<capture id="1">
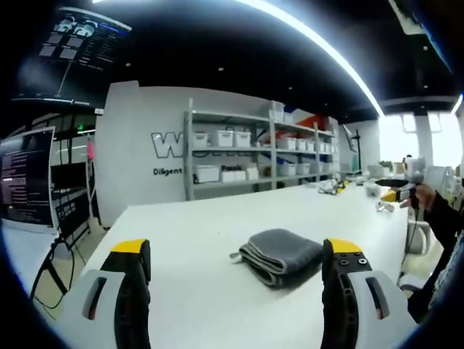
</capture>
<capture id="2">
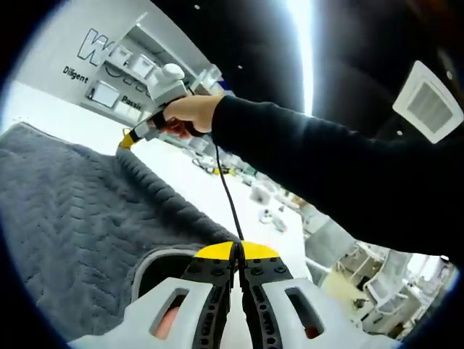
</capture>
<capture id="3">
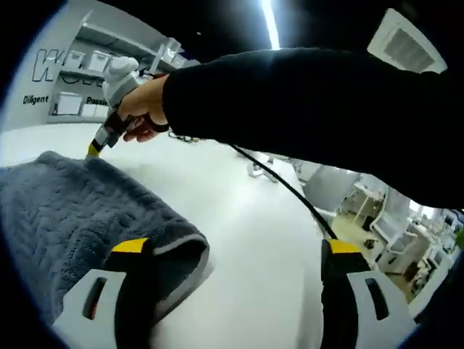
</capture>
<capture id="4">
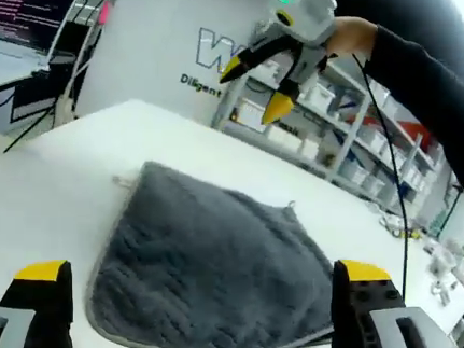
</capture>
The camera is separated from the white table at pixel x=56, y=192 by 0.23 m.
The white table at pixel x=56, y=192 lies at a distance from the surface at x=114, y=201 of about 0.08 m.
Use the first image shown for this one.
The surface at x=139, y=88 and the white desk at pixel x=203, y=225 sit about 2.90 m from each other.
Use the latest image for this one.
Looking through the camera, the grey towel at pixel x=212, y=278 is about 0.24 m away.
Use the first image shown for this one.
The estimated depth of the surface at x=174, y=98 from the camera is 2.53 m.
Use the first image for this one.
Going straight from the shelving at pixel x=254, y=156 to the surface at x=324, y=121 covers 3.22 m.
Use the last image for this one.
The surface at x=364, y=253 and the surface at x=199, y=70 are 2.81 m apart.
